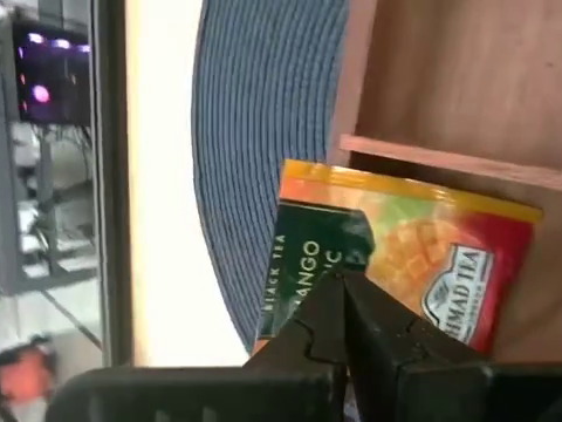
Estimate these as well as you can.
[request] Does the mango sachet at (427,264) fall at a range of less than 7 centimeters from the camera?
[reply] no
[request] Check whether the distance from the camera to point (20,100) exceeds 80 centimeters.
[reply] yes
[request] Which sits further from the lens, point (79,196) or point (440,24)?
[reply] point (79,196)
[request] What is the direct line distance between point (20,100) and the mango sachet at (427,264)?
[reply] roughly 245.0 centimeters
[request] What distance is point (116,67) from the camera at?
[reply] roughly 29.4 centimeters
